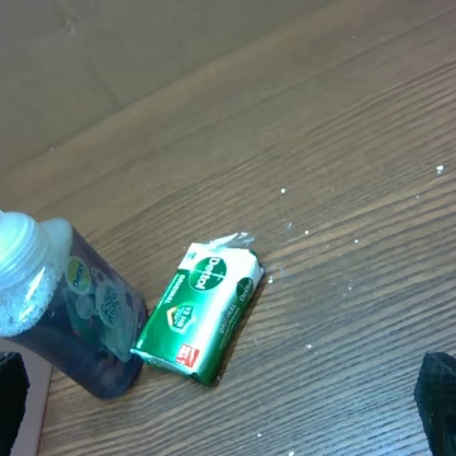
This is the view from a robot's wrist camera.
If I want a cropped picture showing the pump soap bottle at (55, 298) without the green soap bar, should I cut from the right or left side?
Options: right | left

right

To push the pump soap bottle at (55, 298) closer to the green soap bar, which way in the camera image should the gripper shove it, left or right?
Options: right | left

right

